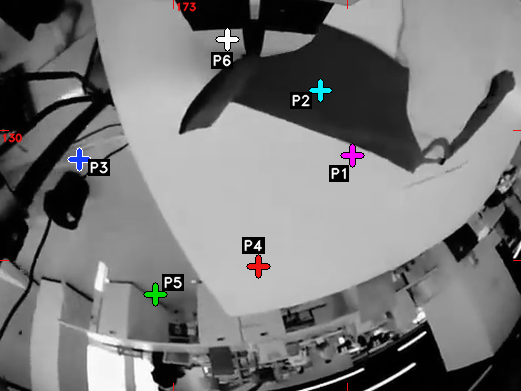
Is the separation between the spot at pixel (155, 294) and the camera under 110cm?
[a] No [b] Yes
[a]
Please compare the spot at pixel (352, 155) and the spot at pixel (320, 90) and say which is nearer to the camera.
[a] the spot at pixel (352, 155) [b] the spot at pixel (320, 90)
[b]
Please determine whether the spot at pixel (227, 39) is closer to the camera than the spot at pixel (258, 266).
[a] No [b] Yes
[b]
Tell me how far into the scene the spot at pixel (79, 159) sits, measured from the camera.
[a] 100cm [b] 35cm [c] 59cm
[a]
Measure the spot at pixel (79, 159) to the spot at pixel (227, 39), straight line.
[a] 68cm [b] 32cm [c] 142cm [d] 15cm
[c]
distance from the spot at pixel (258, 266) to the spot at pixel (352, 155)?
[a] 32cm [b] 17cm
[a]
